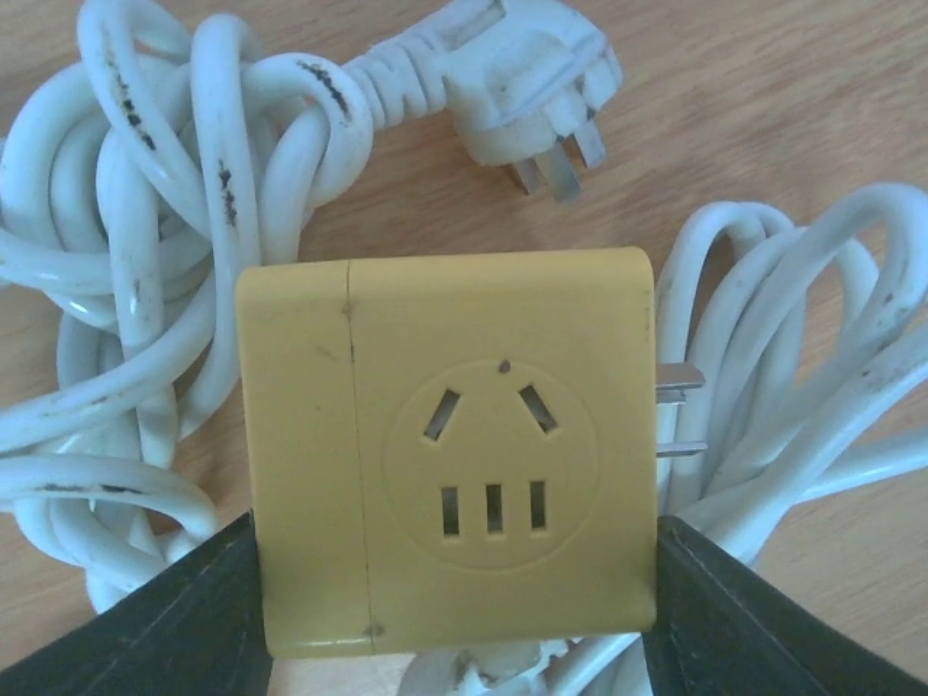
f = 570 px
### Is the plug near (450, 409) narrow enough to go between the gripper's fingers at their full opening of 0.1 meters?
Yes

### Within the camera frame, is the plug situated up or down from the white power strip?
Down

### Give the horizontal direction the white power strip has to move in to be centred in the image.
Right

### To get to the white power strip, must the plug move right or left in the picture?
Left

